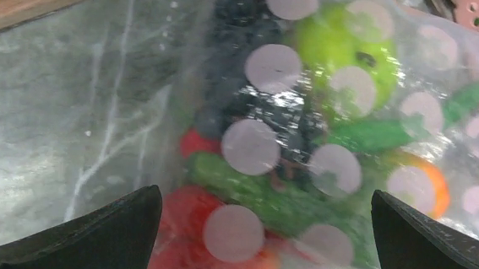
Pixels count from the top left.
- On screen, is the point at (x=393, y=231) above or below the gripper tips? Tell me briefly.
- In the image, the point at (x=393, y=231) is below the gripper tips.
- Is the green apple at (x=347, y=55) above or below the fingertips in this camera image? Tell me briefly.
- The green apple at (x=347, y=55) appears above the fingertips in the camera image.
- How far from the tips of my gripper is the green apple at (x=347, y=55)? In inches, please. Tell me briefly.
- The green apple at (x=347, y=55) is located 3.5 inches from the end effector's fingertips.
